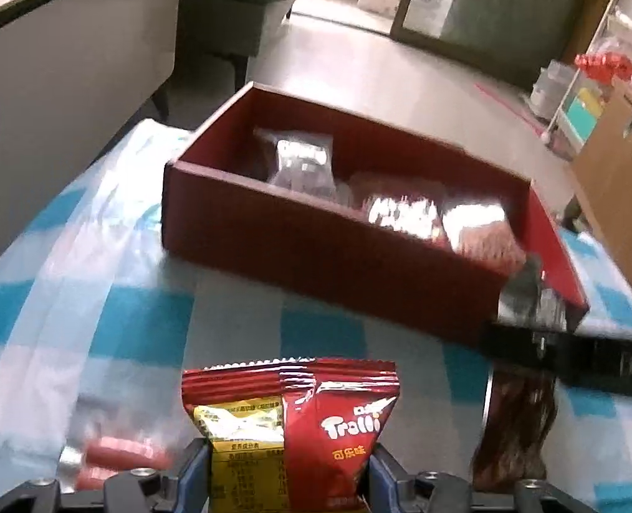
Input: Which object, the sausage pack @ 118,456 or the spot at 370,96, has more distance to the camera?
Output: spot at 370,96
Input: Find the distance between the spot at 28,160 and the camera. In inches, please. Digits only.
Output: 18
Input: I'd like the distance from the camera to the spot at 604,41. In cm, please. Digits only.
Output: 109
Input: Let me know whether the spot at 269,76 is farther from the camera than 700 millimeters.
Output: yes
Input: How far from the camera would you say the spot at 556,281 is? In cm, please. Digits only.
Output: 31
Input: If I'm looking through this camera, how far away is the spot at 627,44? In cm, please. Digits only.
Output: 100
